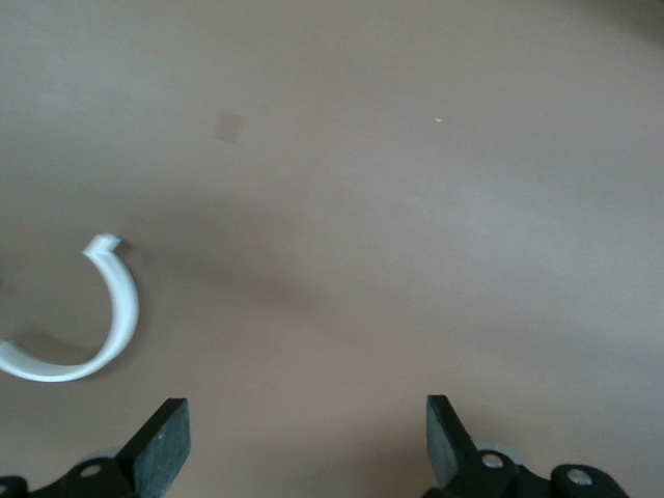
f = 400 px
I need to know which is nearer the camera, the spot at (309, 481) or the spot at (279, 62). spot at (279, 62)
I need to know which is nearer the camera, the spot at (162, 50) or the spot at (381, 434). spot at (162, 50)
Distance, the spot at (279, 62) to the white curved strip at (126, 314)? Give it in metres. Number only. 0.306
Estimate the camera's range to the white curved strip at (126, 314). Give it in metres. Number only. 0.423
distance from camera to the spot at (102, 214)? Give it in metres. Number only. 0.419
